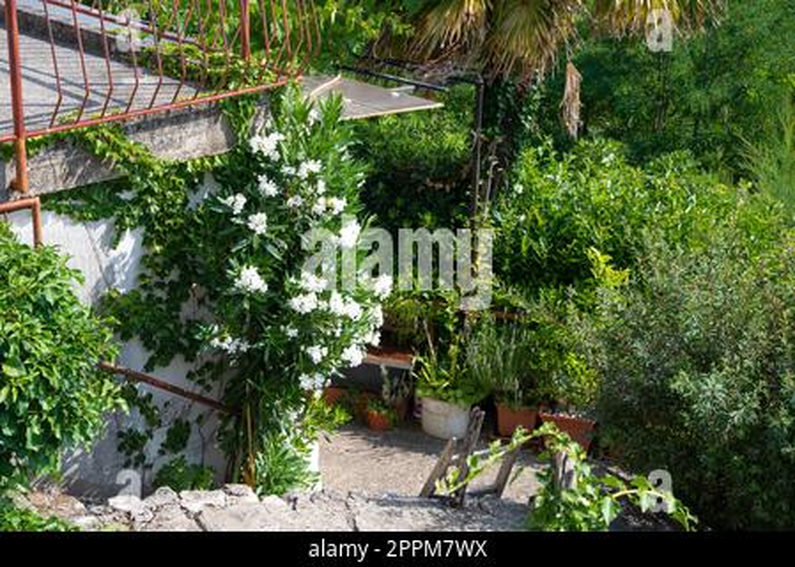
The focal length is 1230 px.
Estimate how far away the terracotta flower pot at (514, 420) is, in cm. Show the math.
Endpoints: (496, 419), (537, 419)
Physical size ~ 27.7 cm
Size in the image = 537 - 496 = 41 px
Depth = focal length * physical size / size in the image = 1230 * 27.7 / 41 = 831.0 cm
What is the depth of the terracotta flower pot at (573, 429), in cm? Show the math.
Endpoints: (539, 414), (590, 446)
Physical size ~ 39.6 cm
Size in the image = sqrt((590 - 539)**2 + (446 - 414)**2) = 60 px
Depth = focal length * physical size / size in the image = 1230 * 39.6 / 60 = 811.8 cm
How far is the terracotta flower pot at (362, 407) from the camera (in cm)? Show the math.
Endpoints: (366, 392), (361, 423)
Physical size ~ 22.7 cm
Size in the image = sqrt((366 - 361)**2 + (423 - 392)**2) = 31 px
Depth = focal length * physical size / size in the image = 1230 * 22.7 / 31 = 900.7 cm
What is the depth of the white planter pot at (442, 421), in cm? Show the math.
Endpoints: (420, 417), (470, 417)
Physical size ~ 34.0 cm
Size in the image = 470 - 420 = 50 px
Depth = focal length * physical size / size in the image = 1230 * 34.0 / 50 = 836.4 cm
